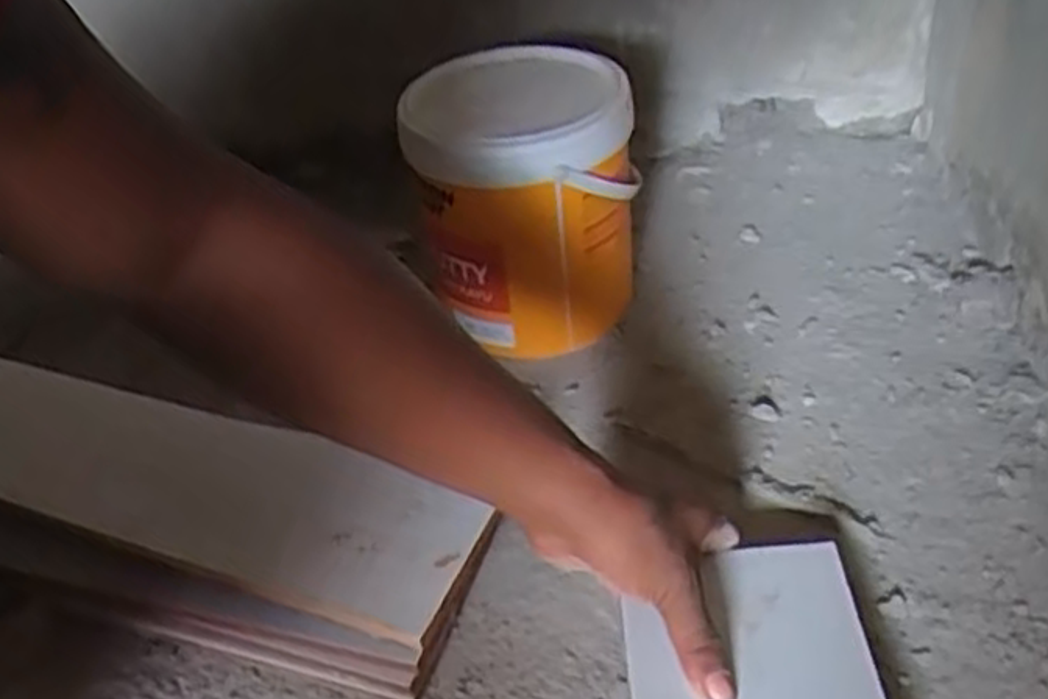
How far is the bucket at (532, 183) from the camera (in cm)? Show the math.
Endpoints: (522, 44), (522, 359)
Actual size ≈ 22.0 cm
Size in pixels = 359 - 44 = 315 px
Focal length ≈ 1010 px
Distance = focal length × actual size / size in pixels = 1010 × 22.0 / 315 = 70.5 cm
